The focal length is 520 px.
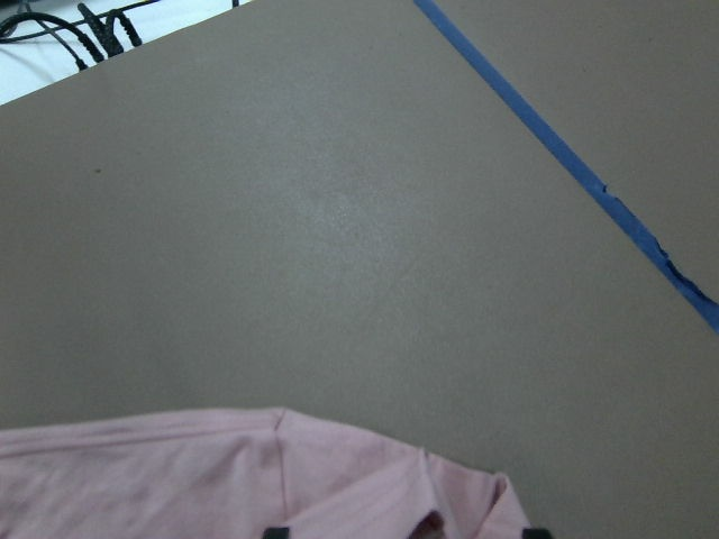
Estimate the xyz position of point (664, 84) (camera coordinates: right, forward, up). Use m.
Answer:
(0.166, 0.284, 0.100)

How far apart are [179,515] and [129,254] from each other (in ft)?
0.407

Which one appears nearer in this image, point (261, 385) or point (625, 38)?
point (261, 385)

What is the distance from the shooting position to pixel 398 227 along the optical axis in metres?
0.254

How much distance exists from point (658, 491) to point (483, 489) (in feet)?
0.219

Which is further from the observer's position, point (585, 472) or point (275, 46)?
point (275, 46)

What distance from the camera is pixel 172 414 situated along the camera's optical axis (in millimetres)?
218

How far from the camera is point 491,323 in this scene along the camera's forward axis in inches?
9.02

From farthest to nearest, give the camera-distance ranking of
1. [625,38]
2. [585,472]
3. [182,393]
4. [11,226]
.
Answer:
[625,38], [11,226], [182,393], [585,472]

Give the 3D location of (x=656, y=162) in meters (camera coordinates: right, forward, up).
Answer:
(0.149, 0.261, 0.053)

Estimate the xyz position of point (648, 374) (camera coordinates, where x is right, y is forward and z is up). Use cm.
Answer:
(12.0, 21.6, -4.4)

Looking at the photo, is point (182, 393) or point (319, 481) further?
point (182, 393)

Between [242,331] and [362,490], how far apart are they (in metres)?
0.085

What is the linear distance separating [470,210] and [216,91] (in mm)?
162

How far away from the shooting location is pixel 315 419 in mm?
213

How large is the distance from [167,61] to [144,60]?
15mm

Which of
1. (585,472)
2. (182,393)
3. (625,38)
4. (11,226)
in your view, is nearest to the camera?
(585,472)

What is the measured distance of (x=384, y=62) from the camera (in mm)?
303

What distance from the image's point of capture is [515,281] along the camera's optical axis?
0.779 feet

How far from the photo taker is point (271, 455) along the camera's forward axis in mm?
207

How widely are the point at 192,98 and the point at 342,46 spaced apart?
3.66 inches

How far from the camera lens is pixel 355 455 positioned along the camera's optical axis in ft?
0.671

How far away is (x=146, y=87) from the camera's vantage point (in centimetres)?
30.5
